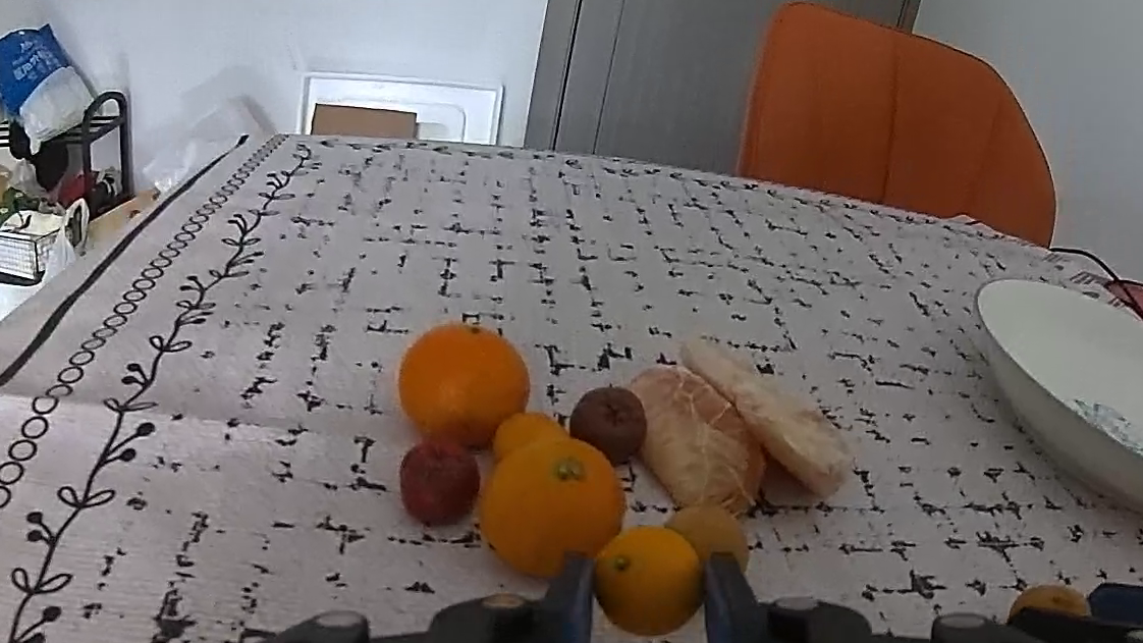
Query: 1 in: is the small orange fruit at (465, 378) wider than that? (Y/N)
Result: Y.
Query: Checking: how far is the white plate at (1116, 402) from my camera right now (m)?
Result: 0.378 m or so.
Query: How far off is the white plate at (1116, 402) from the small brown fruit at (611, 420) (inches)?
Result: Around 12.1 in.
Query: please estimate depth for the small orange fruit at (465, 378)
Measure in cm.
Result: Maybe 23.3 cm.
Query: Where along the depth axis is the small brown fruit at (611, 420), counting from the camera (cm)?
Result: Around 24.7 cm.
